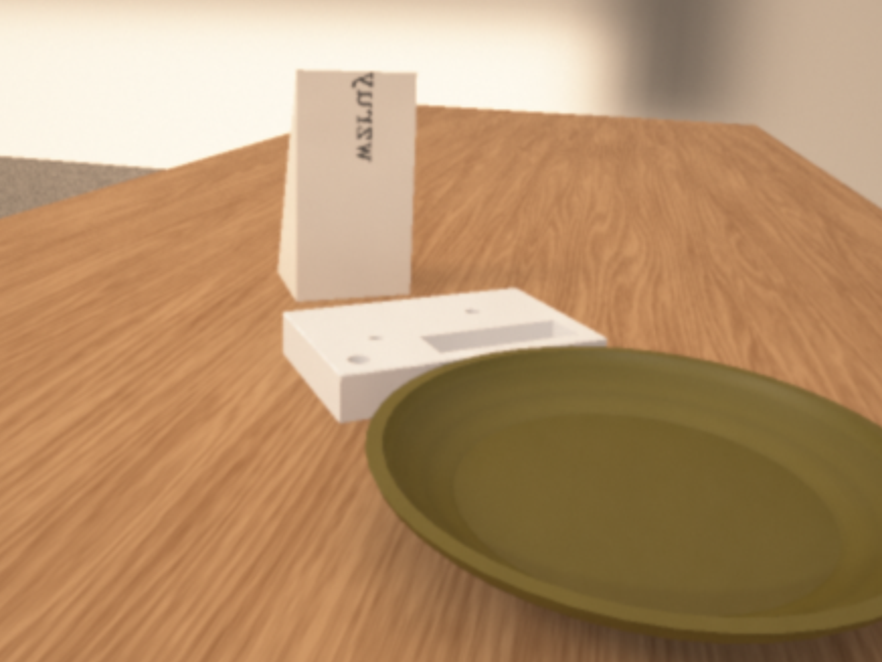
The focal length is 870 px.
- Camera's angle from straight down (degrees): 70°
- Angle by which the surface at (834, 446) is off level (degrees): 36°
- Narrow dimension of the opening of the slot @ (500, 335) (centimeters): 1.6 centimeters
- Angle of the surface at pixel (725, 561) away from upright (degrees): 90°
